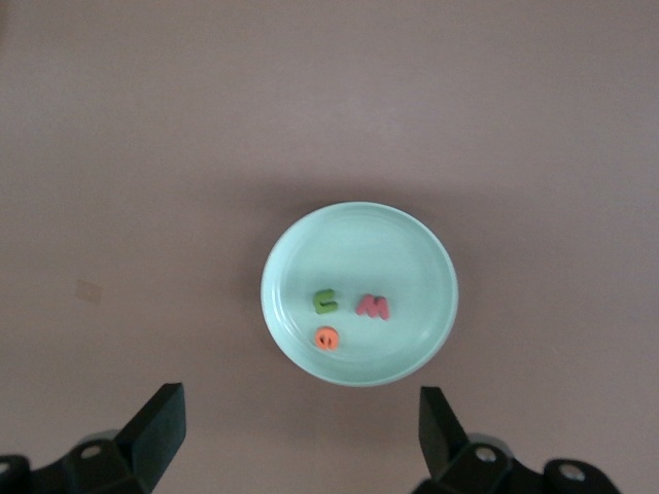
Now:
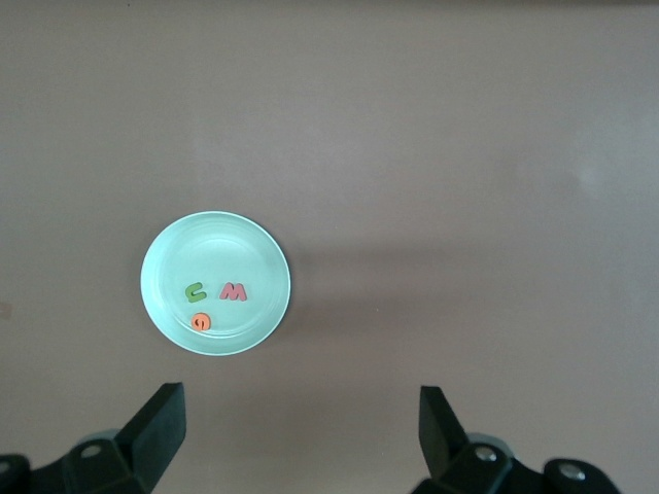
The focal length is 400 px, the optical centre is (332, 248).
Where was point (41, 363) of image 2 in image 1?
[130, 359]
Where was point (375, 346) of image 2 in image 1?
[543, 395]
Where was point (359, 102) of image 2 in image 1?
[596, 64]
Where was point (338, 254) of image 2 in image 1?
[519, 275]
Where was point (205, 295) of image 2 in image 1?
[336, 307]
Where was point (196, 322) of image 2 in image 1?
[321, 338]
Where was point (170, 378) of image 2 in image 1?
[278, 397]
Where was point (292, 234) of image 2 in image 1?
[463, 241]
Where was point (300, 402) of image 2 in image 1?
hidden
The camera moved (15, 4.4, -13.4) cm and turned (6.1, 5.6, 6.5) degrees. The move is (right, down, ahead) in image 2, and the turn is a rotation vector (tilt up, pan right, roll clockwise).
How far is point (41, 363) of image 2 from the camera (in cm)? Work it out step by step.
Match in image 1: (130, 359)
Lens distortion: small
Corrected for the turn = (130, 359) rotated by (-6.1, -5.6, -6.5) degrees = (87, 441)
Parallax in y = 441 - 363 = 78 px
Pixels from centre = 441 - 248 = 193 px
Depth = (focal length × move down - pixels from centre × move ahead) / parallax = (400 × 4.4 - 193 × (-13.4)) / 78 = (1760 - (-2586.2)) / 78 = 4346.2 / 78 = 55.7 cm
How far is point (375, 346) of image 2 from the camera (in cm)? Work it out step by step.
Match in image 1: (543, 395)
Lens distortion: small
Corrected for the turn = (543, 395) rotated by (-6.1, -5.6, -6.5) degrees = (520, 414)
Parallax in x = 520 - 375 = 145 px
Pixels from centre = 520 - 332 = 188 px
Depth = (focal length × move right - pixels from centre × move ahead) / parallax = (400 × 15 - 188 × (-13.4)) / 145 = (6000 - (-2519.2)) / 145 = 8519.2 / 145 = 58.8 cm
